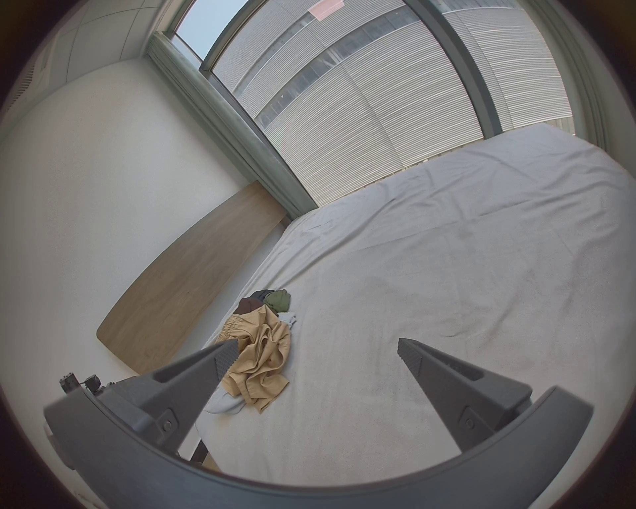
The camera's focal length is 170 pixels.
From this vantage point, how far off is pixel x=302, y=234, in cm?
105.4 centimeters.

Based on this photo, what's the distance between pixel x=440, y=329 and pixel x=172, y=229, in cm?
127.2 centimeters.

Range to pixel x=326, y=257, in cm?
67.3 centimeters.

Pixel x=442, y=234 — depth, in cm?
38.8 centimeters.

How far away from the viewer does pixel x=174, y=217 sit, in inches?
33.8 inches.

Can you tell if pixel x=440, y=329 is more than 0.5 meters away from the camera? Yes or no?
No.

